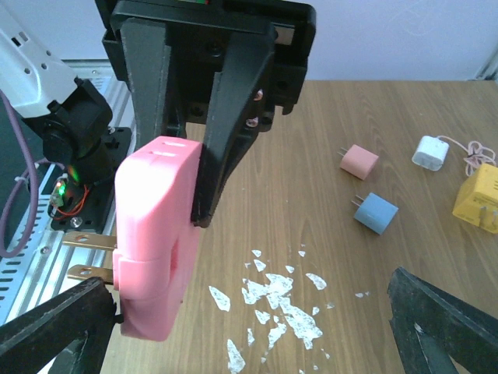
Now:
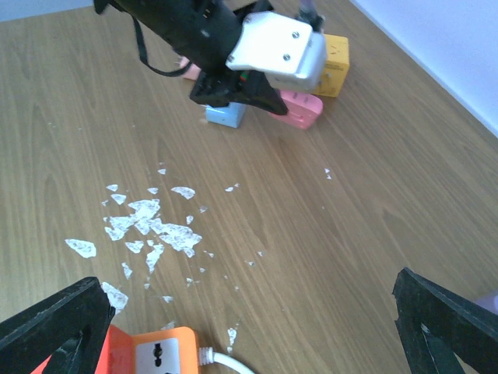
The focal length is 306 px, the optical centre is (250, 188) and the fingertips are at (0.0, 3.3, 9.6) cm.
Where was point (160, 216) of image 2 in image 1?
[290, 296]
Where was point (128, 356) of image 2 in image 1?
out of view
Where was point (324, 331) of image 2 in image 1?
out of view
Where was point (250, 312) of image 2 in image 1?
out of view
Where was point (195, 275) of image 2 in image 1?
[308, 370]
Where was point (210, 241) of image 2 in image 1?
[329, 341]
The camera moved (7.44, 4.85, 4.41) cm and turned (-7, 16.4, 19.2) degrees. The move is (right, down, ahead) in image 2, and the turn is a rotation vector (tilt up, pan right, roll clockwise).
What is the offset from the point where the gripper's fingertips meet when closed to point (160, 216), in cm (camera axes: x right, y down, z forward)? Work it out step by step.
Same point in image 1: (290, 296)
Lens distortion: small
Without the rotation = (290, 296) rotated by (7, -16.4, -19.2) degrees = (229, 251)
Parallax in x = 229 − 160 = 69 px
Pixels from centre = 229 − 250 = -21 px
Depth = (focal length × move right − pixels from centre × move ahead) ÷ parallax = (306 × 7.44 − (-21) × 4.41) ÷ 69 = (2276.64 − (-92.61)) ÷ 69 = 2369.25 ÷ 69 = 34.3 cm
Right of the camera = (x − centre x) × depth ÷ focal length = (160 − 250) × 34.3 ÷ 306 = -10.1 cm
Down from the camera = (y − centre y) × depth ÷ focal length = (216 − 188) × 34.3 ÷ 306 = 3.1 cm
From the fingertips = (right, down, depth) − fingertips = (-10.1, 3.1, 34.3) − (0.0, 3.3, 9.6) = (-10.1, -0.2, 24.7) cm
Would the fingertips close on that exact spot? no
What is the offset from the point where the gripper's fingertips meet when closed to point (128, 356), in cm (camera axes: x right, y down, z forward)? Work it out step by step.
Same point in image 1: out of view, so can't triangulate
Depth by eye ≈ 22.7 cm
Right of the camera ≈ -9.2 cm
Down from the camera ≈ 12.6 cm
From the fingertips = (right, down, depth) − fingertips = (-9.2, 12.6, 22.7) − (0.0, 3.3, 9.6) = (-9.2, 9.3, 13.1) cm
Would the fingertips close on that exact spot? no
